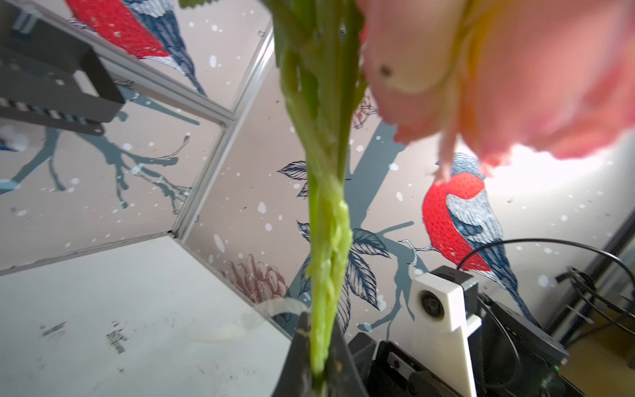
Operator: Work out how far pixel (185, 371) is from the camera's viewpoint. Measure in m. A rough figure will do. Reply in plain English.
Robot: The distance between the lens and pixel (185, 371) is 0.43 metres.
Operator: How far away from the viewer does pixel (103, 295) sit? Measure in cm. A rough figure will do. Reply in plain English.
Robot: The camera is separated from pixel (103, 295) by 46 centimetres.
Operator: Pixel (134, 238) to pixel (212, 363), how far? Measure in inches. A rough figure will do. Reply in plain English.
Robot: The estimated distance from pixel (212, 363) to pixel (134, 238) is 17 inches.
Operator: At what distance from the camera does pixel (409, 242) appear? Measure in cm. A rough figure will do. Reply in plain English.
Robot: In this image, the depth of pixel (409, 242) is roughly 61 centimetres.
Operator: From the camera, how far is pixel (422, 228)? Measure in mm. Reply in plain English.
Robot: From where the picture was taken, pixel (422, 228) is about 603 millimetres away.
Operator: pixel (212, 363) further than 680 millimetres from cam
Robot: no
